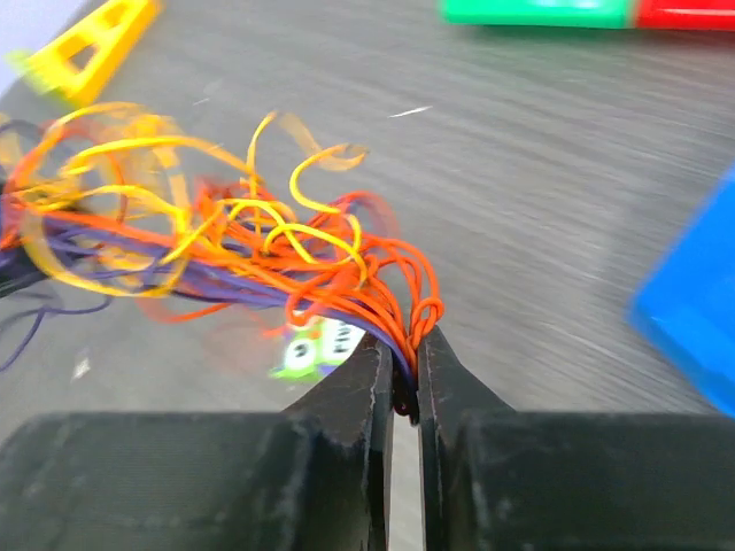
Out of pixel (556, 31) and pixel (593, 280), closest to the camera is pixel (593, 280).
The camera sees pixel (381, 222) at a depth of 0.323 meters.
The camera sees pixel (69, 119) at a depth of 0.480 meters.
